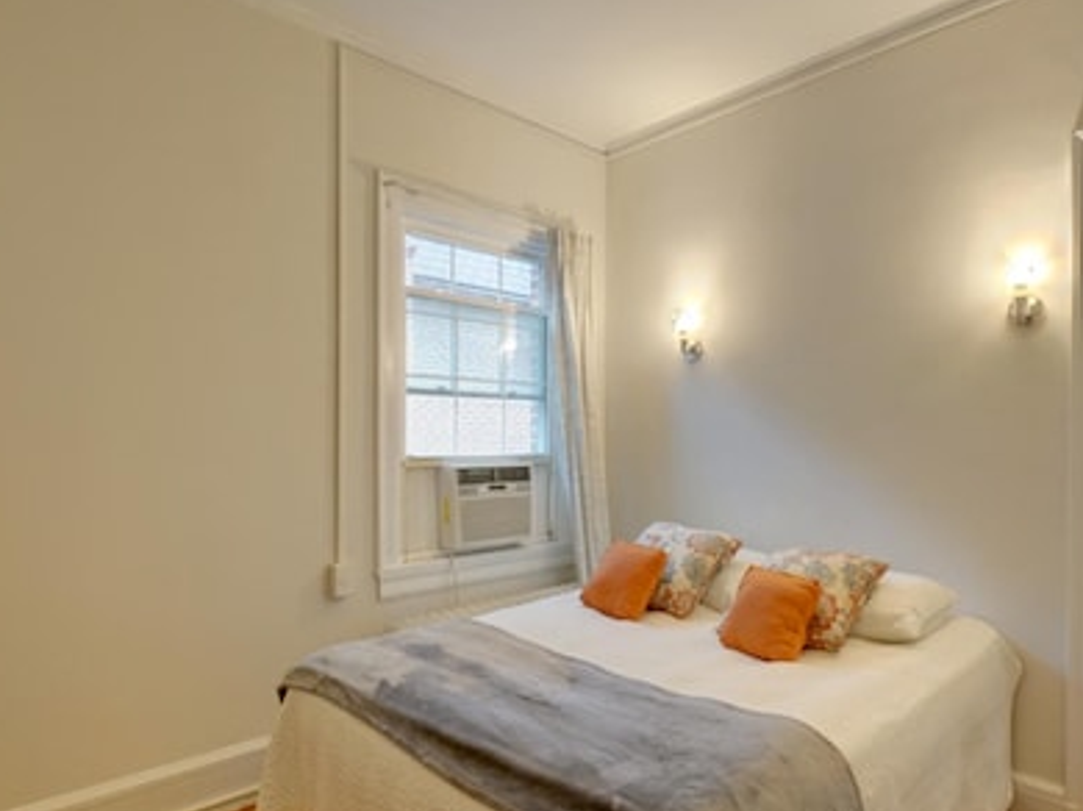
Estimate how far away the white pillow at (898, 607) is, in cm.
226.8
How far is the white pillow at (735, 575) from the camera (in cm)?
267.4
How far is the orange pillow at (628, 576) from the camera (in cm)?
263.3
